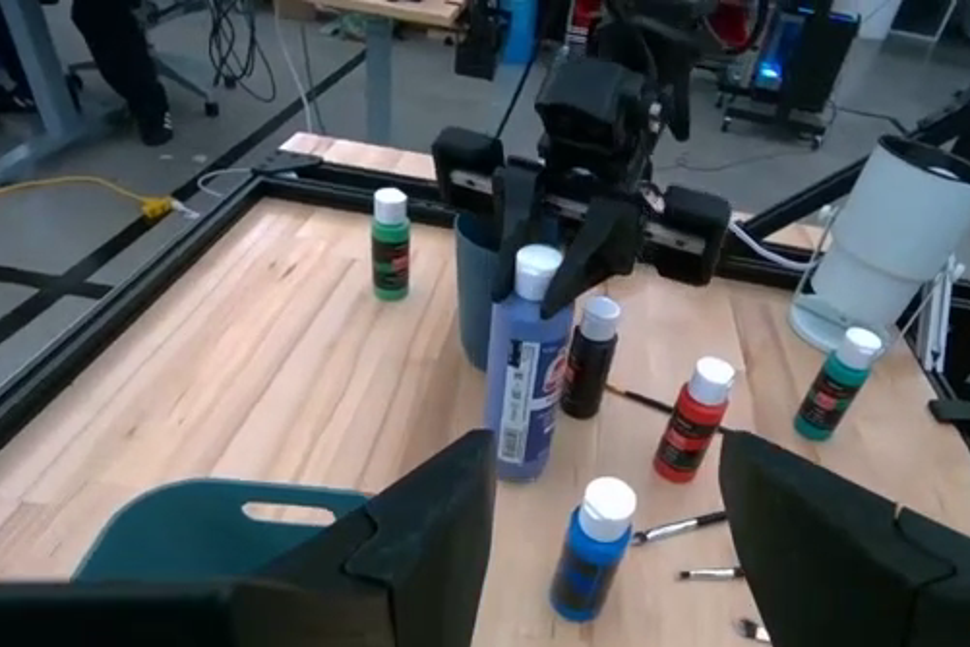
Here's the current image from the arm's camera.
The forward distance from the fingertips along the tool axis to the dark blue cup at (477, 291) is 36.1 cm.
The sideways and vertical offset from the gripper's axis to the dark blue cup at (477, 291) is 7.0 cm to the left and 6.1 cm down.
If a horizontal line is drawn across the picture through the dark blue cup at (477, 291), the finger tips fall below it.
